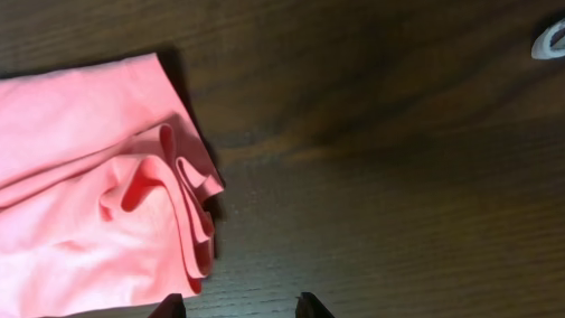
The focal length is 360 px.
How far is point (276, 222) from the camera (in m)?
0.205
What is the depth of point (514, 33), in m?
0.180
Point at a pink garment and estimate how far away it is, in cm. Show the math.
Pixel: (54, 178)
Edge pixels: (24, 77), (62, 315)
Apparent span = √((62 - 24)² + (315 - 77)²) = 241 px
Physical span ≈ 15.0 cm
Depth = focal length × physical span / apparent span = 360 × 15.0 / 241 = 22.4 cm
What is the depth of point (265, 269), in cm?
20.6
